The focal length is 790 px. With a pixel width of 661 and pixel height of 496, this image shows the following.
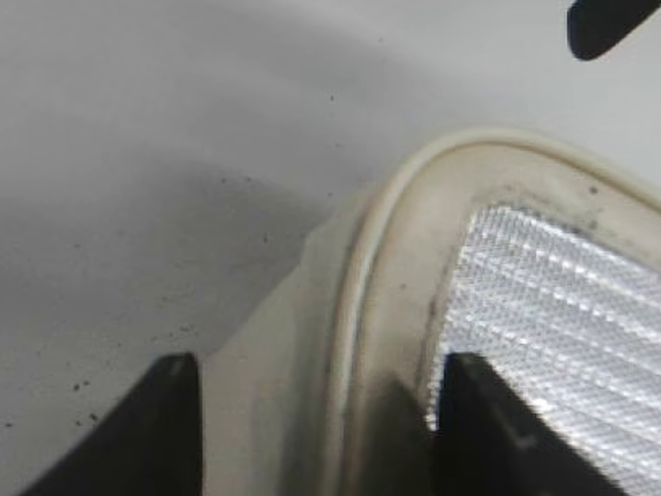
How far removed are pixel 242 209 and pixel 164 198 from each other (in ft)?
0.084

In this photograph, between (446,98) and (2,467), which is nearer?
(2,467)

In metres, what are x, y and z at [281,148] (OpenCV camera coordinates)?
(-0.017, -0.035, 0.274)

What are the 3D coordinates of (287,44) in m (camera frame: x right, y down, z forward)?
(-0.016, -0.075, 0.289)

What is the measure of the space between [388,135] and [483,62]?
0.182 ft

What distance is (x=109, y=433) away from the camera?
0.304 ft

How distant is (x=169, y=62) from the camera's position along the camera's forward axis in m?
0.271

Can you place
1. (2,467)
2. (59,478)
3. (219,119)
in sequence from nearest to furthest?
(59,478), (2,467), (219,119)

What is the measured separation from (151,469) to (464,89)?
0.793 ft

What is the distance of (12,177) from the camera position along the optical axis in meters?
0.240

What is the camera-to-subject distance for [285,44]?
0.947ft

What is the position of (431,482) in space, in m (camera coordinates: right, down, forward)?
(0.015, 0.035, 0.123)

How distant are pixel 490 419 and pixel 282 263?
0.537 ft

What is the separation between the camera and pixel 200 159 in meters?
0.263

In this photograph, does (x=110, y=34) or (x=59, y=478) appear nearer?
(x=59, y=478)

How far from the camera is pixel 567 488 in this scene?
8.4 centimetres

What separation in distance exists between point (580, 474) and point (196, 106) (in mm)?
209

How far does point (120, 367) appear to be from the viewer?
0.757ft

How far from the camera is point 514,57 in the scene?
12.42 inches

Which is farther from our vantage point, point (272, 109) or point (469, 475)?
point (272, 109)

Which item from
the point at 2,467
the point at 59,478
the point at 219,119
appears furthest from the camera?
the point at 219,119

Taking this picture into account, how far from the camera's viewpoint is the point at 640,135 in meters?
0.320

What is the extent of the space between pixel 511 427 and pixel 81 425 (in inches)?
6.23
